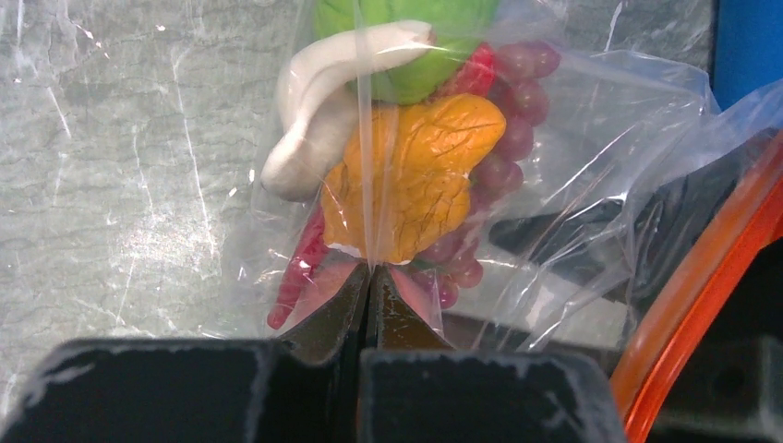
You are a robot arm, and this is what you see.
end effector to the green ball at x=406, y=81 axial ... 0.062 metres
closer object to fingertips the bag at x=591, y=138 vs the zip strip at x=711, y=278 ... The zip strip
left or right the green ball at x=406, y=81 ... Right
